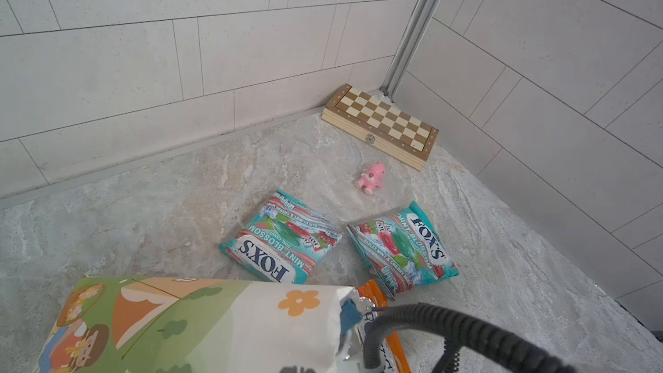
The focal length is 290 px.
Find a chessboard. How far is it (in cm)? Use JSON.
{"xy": [372, 120], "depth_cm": 64.9}
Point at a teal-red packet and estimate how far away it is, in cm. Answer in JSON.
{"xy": [407, 258], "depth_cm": 46.1}
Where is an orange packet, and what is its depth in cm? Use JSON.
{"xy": [395, 356], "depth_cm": 40.1}
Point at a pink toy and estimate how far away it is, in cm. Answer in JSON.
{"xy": [372, 176], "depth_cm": 56.6}
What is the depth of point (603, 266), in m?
0.574
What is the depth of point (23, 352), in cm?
33.2
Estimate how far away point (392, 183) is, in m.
0.590
